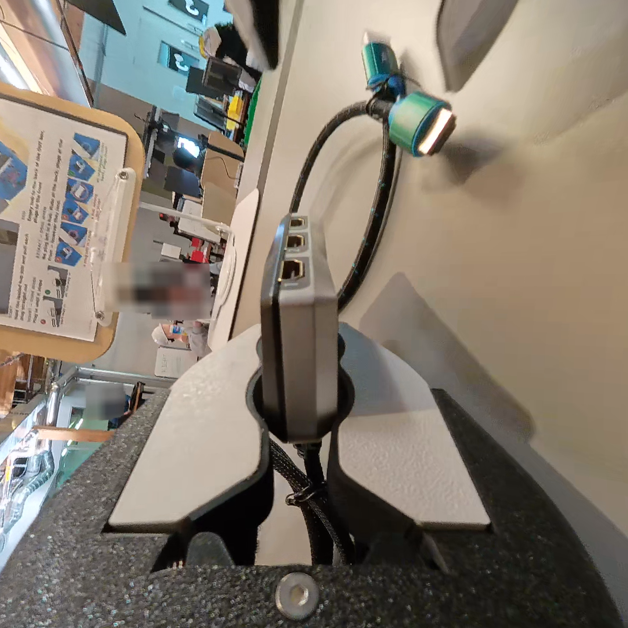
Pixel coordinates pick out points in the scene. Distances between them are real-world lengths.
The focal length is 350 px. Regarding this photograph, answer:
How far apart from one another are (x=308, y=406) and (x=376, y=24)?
271mm

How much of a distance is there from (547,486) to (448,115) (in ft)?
0.401

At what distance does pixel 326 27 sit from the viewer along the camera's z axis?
1.155 ft

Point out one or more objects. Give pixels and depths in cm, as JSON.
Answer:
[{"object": "clipboard", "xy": [2, 207], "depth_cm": 46.5}, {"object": "pale table", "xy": [563, 253], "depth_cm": 10.4}, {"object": "slim grey adapter hub", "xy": [296, 335], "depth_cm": 7.6}]

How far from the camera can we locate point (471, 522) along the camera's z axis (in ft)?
0.198

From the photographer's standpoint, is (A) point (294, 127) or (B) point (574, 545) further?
(A) point (294, 127)

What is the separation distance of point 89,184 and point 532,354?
56.2 centimetres

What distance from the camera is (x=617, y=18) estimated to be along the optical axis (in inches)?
4.31

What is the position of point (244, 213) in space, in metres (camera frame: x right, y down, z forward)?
(-0.099, -0.134, 0.509)

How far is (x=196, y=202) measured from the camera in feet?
9.719

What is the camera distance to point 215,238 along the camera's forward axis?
2.771 metres

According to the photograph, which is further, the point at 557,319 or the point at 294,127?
the point at 294,127

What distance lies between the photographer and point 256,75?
386.4 cm

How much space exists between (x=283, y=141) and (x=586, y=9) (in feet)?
1.081

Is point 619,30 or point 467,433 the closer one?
point 467,433

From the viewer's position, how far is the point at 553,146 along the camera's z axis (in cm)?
11.6

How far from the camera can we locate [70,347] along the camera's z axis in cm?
48.8

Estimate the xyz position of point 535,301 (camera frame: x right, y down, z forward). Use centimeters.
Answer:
(6.4, -0.2, 10.6)
